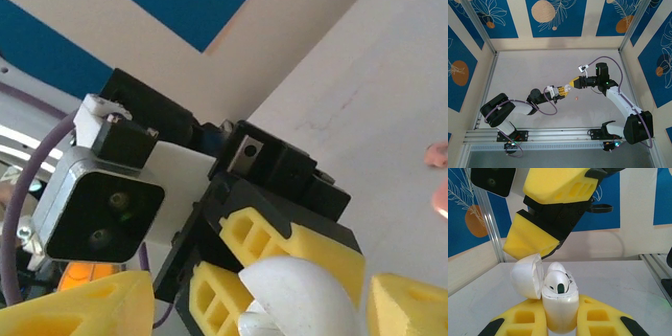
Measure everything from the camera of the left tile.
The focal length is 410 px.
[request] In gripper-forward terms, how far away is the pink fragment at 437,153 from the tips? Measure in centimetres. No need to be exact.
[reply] 27cm.
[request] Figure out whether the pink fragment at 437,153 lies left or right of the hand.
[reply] Right.
